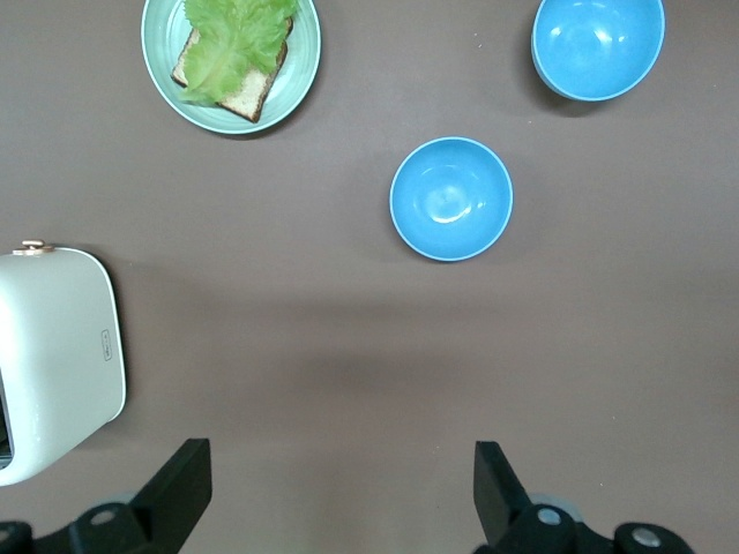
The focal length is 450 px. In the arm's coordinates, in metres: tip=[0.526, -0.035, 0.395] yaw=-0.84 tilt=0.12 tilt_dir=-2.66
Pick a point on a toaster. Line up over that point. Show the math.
Toaster: at (62, 380)
Going straight down, the gripper lands at: (374, 267)
Error right in the picture ~ -0.319 m
Error up in the picture ~ -0.093 m
Picture right, in the arm's axes = (cos(yaw), sin(yaw)) = (cos(-0.84), sin(-0.84)) = (0.667, -0.745)
Picture up, in the arm's axes = (-sin(yaw), cos(yaw)) = (0.745, 0.667)
Move = error right * picture right + error up * picture up = -0.319 * (0.667, -0.745) + (-0.093) * (0.745, 0.667) = (-0.282, 0.176) m
New position = tip + move = (0.526, -0.035) + (-0.282, 0.176) = (0.244, 0.141) m
Length of the move = sqrt((-0.282)**2 + 0.176**2) = 0.332 m
Lined up before moving (within 0.02 m)? 0.332 >= 0.02, so no
